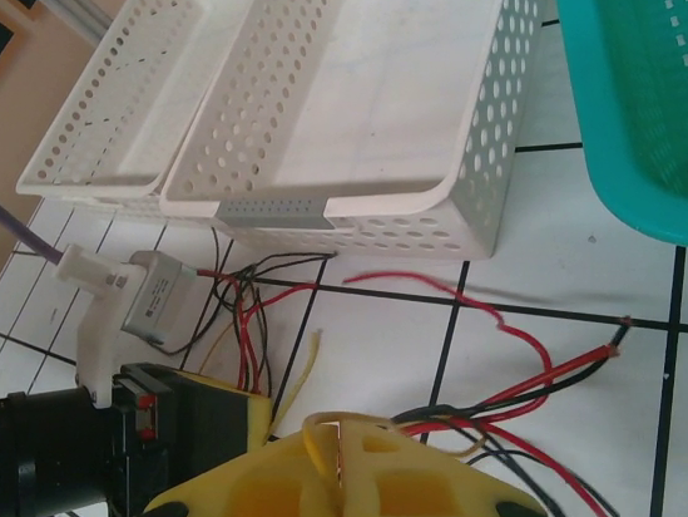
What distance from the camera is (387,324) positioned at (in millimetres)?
291

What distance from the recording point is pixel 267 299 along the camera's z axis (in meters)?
0.351

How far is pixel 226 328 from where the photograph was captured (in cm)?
36.0

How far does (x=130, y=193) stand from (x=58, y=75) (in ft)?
1.733

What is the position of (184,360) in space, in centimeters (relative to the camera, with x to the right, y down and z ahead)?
(-11.9, 7.7, 36.6)

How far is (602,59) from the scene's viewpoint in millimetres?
171

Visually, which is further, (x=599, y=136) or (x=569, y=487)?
(x=569, y=487)

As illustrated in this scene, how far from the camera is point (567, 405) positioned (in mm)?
224

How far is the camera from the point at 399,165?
339 millimetres

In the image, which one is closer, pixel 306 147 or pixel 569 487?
pixel 569 487

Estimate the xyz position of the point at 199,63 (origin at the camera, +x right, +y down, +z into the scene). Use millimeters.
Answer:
(-167, -226, 571)

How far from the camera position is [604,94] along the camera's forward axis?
0.540 ft

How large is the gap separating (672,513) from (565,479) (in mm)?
38

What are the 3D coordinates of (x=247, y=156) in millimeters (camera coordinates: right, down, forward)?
(-75, -79, 381)

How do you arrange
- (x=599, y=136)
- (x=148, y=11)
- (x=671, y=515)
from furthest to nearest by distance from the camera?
(x=148, y=11), (x=671, y=515), (x=599, y=136)

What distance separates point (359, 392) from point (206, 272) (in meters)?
0.177

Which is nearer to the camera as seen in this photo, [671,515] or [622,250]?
[671,515]

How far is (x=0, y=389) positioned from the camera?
490 millimetres

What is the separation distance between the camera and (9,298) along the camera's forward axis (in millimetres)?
572

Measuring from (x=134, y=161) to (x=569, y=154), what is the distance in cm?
45.6

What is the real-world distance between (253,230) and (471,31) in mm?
211

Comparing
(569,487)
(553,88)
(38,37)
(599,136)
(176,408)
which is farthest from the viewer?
(38,37)

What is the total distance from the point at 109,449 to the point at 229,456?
60 mm
